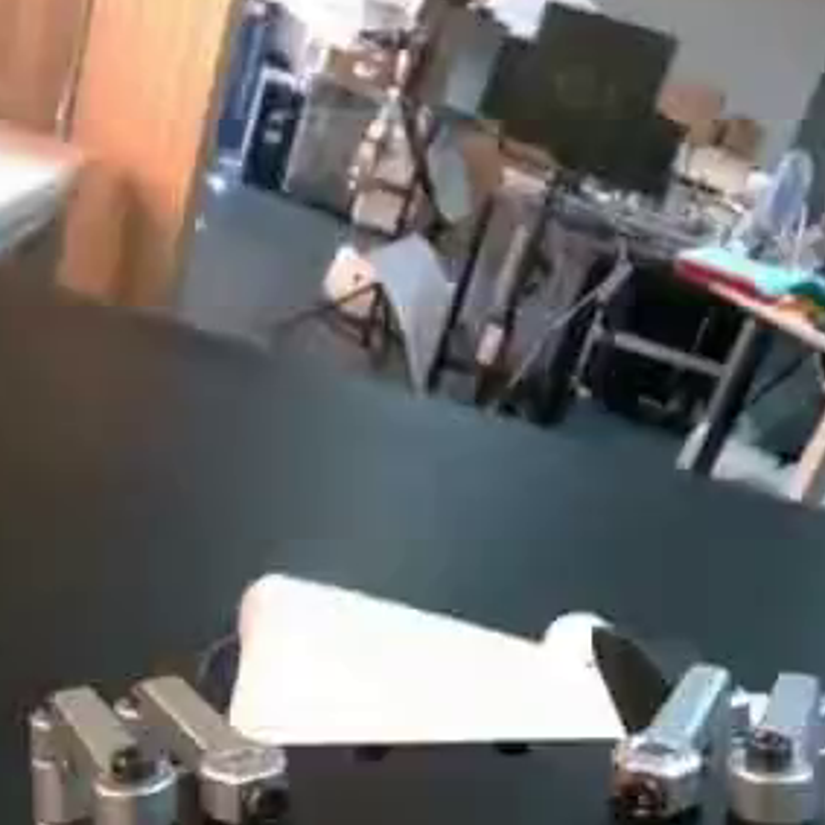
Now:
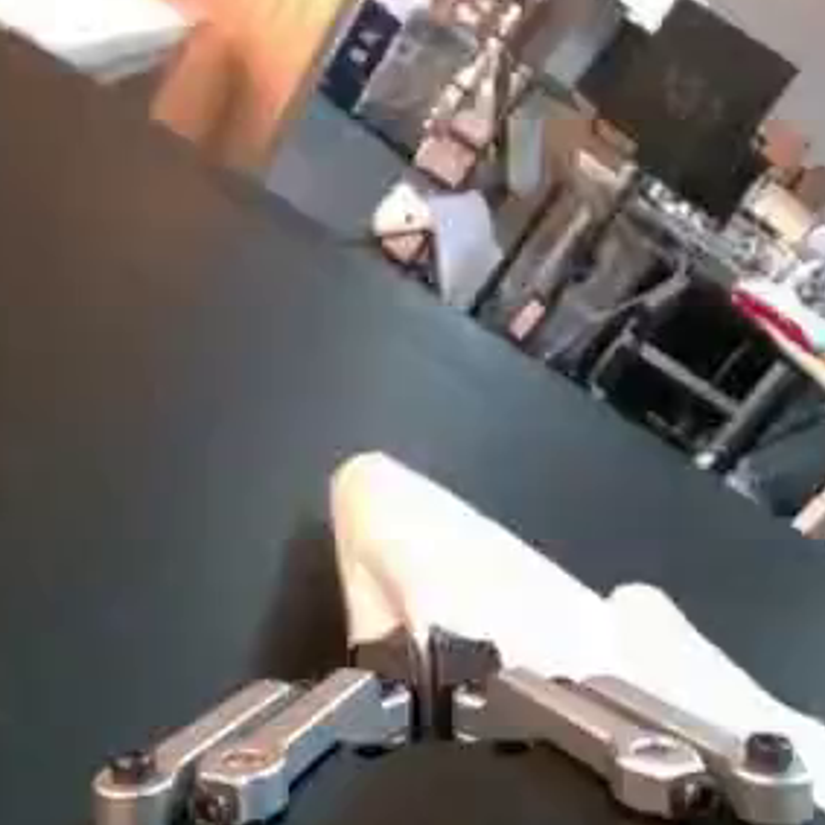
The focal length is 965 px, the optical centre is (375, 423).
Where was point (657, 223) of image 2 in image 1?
[590, 217]
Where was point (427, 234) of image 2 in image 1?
[378, 288]
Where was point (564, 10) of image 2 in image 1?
[447, 44]
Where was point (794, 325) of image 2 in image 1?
[743, 279]
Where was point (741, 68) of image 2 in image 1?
[624, 54]
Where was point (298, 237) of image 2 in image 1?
[194, 353]
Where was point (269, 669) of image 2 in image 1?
hidden
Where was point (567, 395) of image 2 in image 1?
[491, 428]
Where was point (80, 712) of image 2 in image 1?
out of view
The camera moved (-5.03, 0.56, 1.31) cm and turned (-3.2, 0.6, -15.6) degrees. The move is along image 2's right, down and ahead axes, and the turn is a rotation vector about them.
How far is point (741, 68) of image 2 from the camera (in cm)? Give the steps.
Same point in image 1: (624, 54)
Lens distortion: small
With the camera's turn undone = (624, 54) rotated by (3.2, -0.6, 15.6) degrees = (717, 74)
Disparity in x = 717 - 741 = -24 px
Pixels from centre = 717 - 375 = 342 px
Depth = (focal length · move right - pixels from centre · move ahead) / disparity = (965 · (-5.03) - 342 · 1.31) / (-24) = (-4853.95 - 448.02) / (-24) = -5301.97 / (-24) = 220.9 cm
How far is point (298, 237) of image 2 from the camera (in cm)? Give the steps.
Same point in image 1: (194, 353)
Lens distortion: small
With the camera's turn undone = (194, 353) rotated by (3.2, -0.6, 15.6) degrees = (215, 251)
Disparity in x = 215 - 298 = -83 px
Pixels from centre = 215 - 375 = -160 px
Depth = (focal length · move right - pixels from centre · move ahead) / disparity = (965 · (-5.03) - (-160) · 1.31) / (-83) = (-4853.95 - (-209.6)) / (-83) = -4644.35 / (-83) = 56.0 cm
